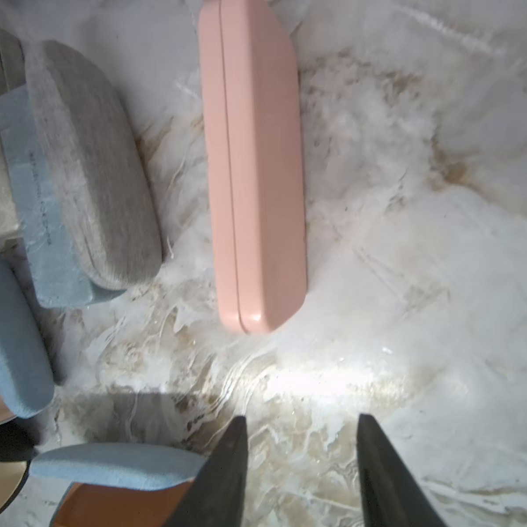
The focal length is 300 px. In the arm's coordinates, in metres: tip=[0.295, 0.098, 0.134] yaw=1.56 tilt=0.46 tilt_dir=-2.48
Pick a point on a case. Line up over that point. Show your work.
Case: pixel (249, 64)
Spot straight below the gripper: (356, 321)
Error right in the picture ~ -0.043 m
Error up in the picture ~ 0.132 m
Picture right, in the arm's axes = (cos(yaw), sin(yaw)) = (cos(1.56), sin(1.56)) = (0.011, 1.000)
Picture up, in the arm's axes = (-sin(yaw), cos(yaw)) = (-1.000, 0.011)
Move = error right * picture right + error up * picture up = -0.043 * (0.011, 1.000) + 0.132 * (-1.000, 0.011) = (-0.132, -0.042) m
Target = tip + move = (0.295, 0.098) + (-0.132, -0.042) = (0.163, 0.056) m
Distance to move = sqrt((-0.132)**2 + (-0.042)**2) = 0.139 m
Lined up to begin with (within 0.02 m)? 0.139 >= 0.02, so no
